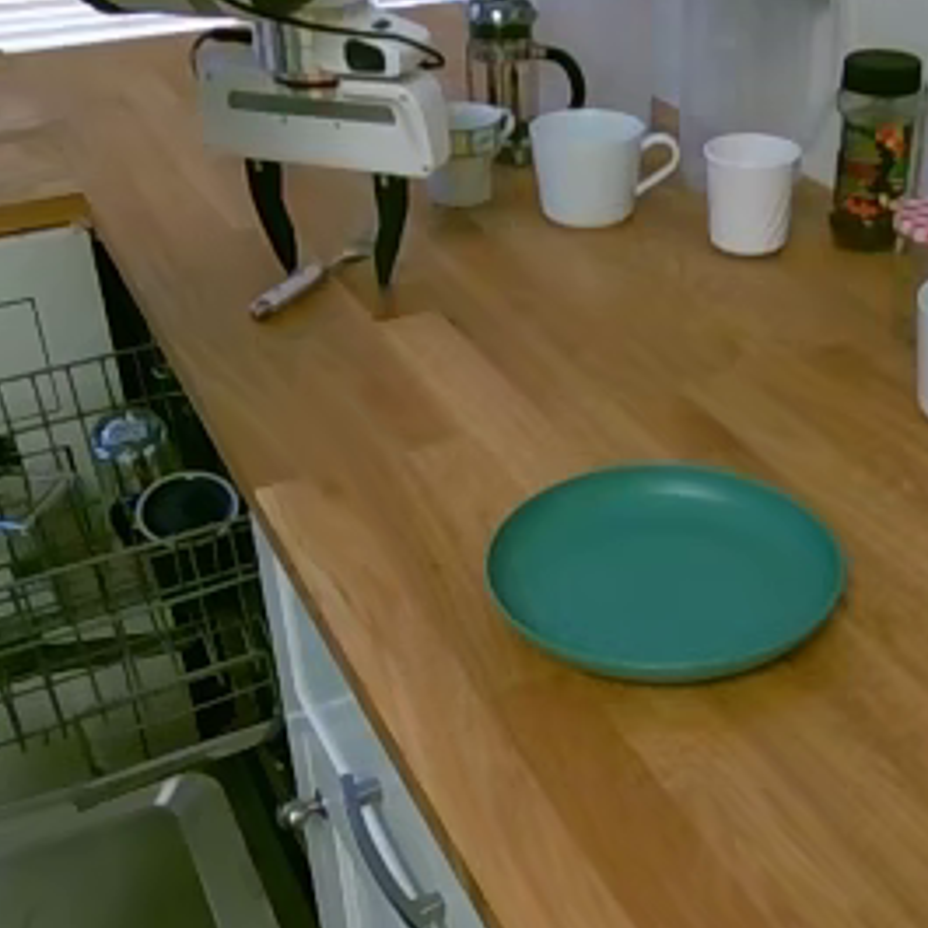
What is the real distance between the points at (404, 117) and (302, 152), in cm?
9.8
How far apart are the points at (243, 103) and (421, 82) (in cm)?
15.1
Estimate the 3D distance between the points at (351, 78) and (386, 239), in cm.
13.3
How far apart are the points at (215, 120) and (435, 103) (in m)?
0.184
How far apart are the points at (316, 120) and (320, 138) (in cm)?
1.3
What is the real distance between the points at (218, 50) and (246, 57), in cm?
2.9
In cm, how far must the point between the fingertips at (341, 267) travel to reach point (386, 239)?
6.3
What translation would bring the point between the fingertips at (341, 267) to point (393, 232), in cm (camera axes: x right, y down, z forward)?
5.0, -2.1, -3.7
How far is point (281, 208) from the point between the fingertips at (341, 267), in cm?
6.6
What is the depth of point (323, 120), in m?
1.026
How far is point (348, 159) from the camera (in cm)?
103.7
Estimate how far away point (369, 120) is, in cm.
101.4
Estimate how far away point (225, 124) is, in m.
1.053
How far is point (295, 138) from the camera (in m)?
1.041
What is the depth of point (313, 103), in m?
1.023
